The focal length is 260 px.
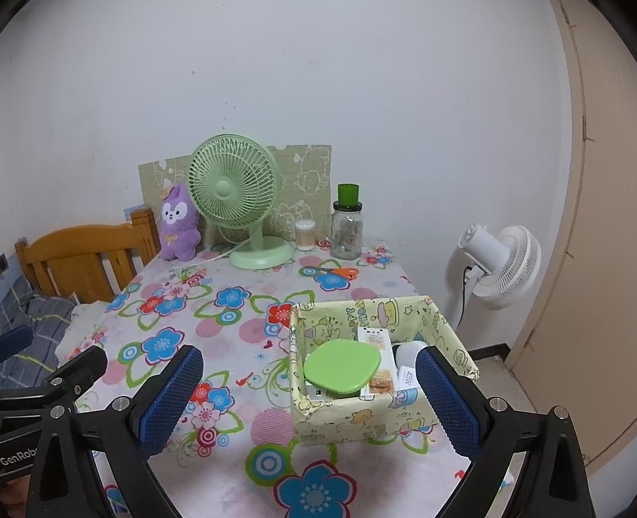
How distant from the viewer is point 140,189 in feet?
2.21

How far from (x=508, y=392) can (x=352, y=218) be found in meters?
1.25

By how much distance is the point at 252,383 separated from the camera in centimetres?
32.7

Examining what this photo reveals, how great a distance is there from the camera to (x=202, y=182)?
1.619 ft

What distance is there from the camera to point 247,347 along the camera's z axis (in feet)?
1.28

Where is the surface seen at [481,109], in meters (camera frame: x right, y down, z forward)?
(0.540, -0.502, 0.635)

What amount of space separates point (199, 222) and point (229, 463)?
692 millimetres

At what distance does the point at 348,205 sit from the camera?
2.025 feet

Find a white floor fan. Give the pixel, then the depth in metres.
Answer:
(501,268), 0.647 metres

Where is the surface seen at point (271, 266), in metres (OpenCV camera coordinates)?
(-0.115, 0.017, 0.638)

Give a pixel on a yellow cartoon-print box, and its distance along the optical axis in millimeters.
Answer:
(353, 420), 207 millimeters

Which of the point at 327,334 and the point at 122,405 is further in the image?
the point at 327,334

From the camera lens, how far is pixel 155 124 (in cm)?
59.3

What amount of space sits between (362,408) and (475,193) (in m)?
0.84

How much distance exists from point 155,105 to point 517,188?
4.139 feet

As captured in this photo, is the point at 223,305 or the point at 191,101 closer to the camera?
the point at 223,305

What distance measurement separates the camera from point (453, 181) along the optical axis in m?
0.74

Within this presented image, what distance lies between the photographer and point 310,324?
340 millimetres

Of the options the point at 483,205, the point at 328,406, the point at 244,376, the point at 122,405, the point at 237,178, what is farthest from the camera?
the point at 483,205

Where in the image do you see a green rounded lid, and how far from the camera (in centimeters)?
(343,367), 26.8 centimeters
